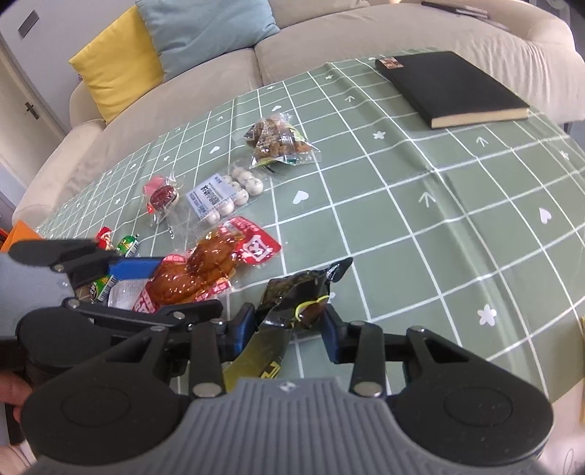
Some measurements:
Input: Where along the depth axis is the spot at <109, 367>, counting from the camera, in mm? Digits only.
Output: 55
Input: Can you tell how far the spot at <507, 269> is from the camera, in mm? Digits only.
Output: 137
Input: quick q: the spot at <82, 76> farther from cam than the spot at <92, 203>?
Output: yes
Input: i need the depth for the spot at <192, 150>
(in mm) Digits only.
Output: 368
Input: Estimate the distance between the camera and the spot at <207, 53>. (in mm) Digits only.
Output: 704
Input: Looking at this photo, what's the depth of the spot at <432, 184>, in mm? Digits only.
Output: 194
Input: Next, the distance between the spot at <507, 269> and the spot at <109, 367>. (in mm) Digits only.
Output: 208
